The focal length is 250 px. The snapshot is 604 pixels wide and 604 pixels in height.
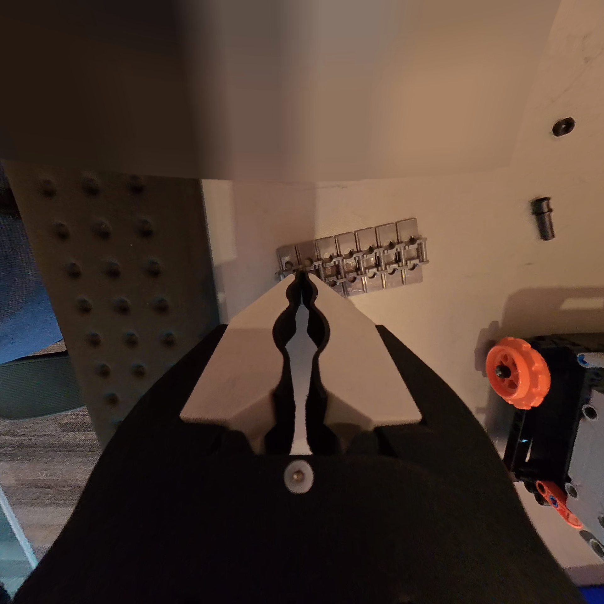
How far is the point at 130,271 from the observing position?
14.3cm

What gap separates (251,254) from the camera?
0.158 meters

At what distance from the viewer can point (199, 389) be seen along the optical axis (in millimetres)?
70

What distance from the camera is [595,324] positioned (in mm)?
161

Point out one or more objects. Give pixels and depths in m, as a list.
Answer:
- grey track strip [369,261]: 0.156 m

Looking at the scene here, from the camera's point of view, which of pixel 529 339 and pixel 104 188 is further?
pixel 529 339

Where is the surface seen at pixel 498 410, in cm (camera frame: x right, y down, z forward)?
(14.1, 7.8, 18.2)

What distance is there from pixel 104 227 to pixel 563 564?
1.452ft

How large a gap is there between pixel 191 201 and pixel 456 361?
0.195 meters

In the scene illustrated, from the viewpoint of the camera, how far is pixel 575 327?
16.3 centimetres

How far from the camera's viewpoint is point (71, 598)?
0.119ft

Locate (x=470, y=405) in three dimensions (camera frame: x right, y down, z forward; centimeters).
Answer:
(12.1, 7.4, 18.2)

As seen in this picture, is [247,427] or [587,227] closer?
[247,427]

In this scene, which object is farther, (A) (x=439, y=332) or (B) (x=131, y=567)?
(A) (x=439, y=332)

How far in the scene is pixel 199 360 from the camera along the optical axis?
0.262 feet

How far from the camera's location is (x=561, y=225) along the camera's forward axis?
14.6 centimetres

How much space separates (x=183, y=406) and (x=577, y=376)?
0.637 feet

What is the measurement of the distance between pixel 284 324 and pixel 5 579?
2.865m
